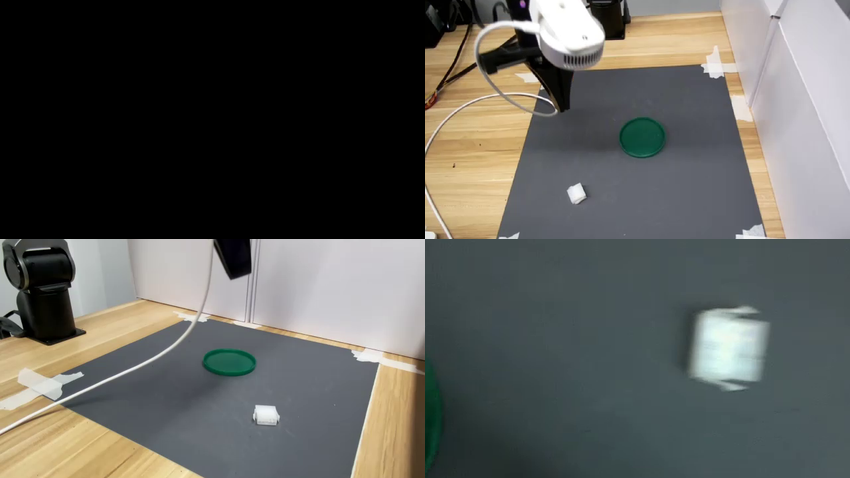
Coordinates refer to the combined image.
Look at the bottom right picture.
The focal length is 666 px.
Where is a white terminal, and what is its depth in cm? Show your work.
Location: (728, 348)
Edge pixels: (721, 388), (734, 307)
Size in pixels = √((734 - 721)² + (388 - 307)²) = 82 px
True size ≈ 3.1 cm
Distance = focal length · true size / size in pixels = 666 · 3.1 / 82 = 25.2 cm
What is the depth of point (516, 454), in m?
0.258
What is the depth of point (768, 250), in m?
0.254
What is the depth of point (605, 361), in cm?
25.5
